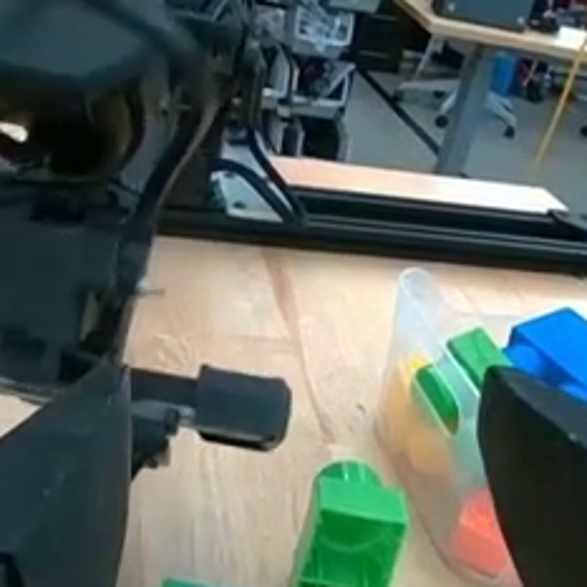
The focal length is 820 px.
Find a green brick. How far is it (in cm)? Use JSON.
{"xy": [359, 522], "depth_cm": 27.3}
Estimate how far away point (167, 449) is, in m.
0.282
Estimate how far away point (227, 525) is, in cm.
34.3
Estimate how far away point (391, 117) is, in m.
3.461
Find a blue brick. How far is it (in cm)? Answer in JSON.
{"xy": [560, 346], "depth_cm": 34.4}
